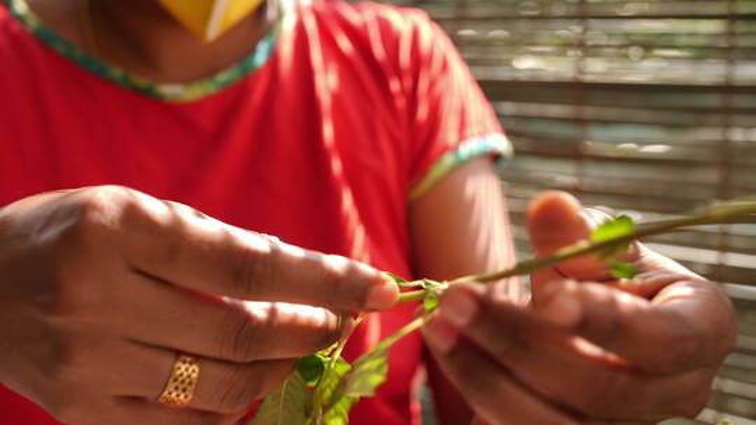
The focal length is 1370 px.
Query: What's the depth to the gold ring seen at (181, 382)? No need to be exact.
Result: about 49 cm
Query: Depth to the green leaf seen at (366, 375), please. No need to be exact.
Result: about 44 cm
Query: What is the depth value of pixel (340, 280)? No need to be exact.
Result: about 46 cm
